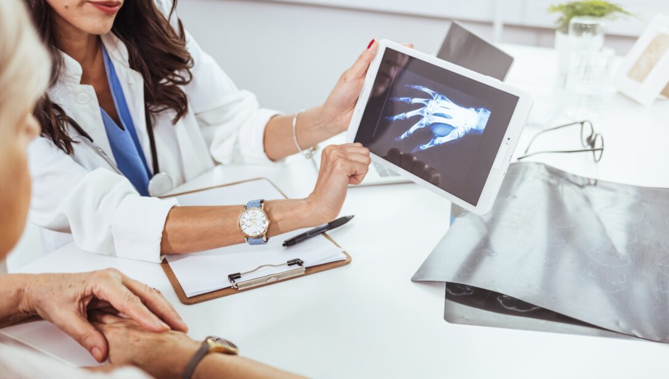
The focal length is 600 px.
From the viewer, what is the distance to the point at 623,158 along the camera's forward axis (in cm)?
125

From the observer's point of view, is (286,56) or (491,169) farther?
(286,56)

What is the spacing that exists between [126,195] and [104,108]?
325 mm

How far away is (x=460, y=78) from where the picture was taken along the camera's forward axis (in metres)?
0.93

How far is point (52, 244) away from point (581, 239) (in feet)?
3.31

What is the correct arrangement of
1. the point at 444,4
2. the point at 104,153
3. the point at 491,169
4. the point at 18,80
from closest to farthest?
1. the point at 18,80
2. the point at 491,169
3. the point at 104,153
4. the point at 444,4

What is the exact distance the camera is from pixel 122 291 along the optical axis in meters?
0.80

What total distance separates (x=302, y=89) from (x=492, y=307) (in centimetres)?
202

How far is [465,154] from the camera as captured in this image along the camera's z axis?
0.93m

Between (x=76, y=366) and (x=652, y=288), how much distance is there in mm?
772

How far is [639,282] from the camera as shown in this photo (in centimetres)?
85

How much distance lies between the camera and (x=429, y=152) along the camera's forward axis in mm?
981

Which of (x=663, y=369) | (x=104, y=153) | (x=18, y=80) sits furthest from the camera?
(x=104, y=153)

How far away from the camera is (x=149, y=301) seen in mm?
808

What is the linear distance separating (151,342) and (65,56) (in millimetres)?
671

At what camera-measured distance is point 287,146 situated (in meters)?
1.29

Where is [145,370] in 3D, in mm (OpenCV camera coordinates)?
(-227, 217, 724)

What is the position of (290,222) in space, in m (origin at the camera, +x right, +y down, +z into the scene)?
(-0.07, 0.06, 1.00)

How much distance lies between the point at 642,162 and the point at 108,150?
109cm

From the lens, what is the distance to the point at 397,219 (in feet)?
3.52

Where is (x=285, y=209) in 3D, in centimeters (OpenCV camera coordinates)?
(-8, 3, 100)

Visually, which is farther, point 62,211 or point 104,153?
point 104,153

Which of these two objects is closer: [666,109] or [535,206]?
[535,206]
